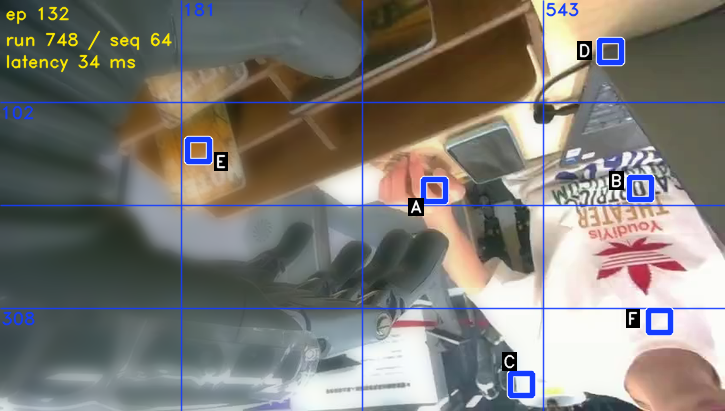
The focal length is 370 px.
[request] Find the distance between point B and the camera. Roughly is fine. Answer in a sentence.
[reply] As far as I can tell, point B is 73 cm from the camera.
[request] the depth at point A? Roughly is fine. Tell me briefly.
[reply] Point A lies at roughly 48 cm from the camera.
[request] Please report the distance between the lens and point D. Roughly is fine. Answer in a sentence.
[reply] Along the camera's viewing axis, point D is 33 cm out.
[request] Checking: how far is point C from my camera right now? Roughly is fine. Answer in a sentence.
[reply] The range from the camera to point C is 171 cm.
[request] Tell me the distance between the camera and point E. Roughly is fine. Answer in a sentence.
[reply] From where the picture was taken, point E is about 21 cm away.
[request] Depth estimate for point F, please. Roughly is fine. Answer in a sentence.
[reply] Point F has a depth from the camera of 65 cm.
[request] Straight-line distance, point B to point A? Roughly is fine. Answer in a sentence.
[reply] Measured in 3D, the distance from point B to point A is 52 cm.
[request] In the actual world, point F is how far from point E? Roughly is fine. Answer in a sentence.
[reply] Taking depth into account, point F and point E are 80 cm apart.
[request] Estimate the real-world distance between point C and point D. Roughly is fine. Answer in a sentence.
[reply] As the crow flies, point C to point D is 176 cm.
